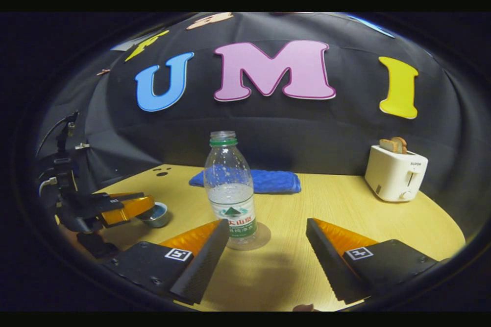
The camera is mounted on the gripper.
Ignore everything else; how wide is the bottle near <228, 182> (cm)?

6.4 cm

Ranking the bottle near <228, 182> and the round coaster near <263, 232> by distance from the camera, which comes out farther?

The round coaster

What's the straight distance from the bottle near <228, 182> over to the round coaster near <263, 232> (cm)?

16.3 cm

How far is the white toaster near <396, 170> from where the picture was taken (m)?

0.322 m

